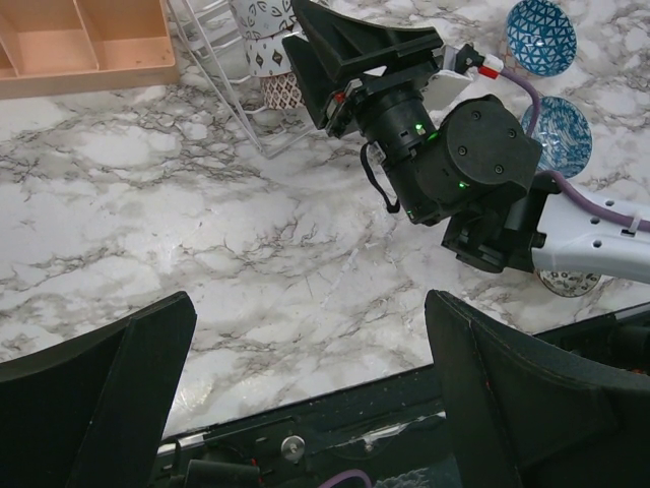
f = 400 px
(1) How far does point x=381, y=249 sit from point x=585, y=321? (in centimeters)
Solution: 35 centimeters
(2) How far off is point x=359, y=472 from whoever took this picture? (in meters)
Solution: 0.49 meters
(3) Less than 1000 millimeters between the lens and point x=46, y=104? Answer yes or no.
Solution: Yes
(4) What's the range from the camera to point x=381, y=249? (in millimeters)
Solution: 542 millimeters
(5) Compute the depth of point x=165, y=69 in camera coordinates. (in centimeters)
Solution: 47 centimeters
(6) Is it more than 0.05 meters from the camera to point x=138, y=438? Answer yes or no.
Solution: Yes
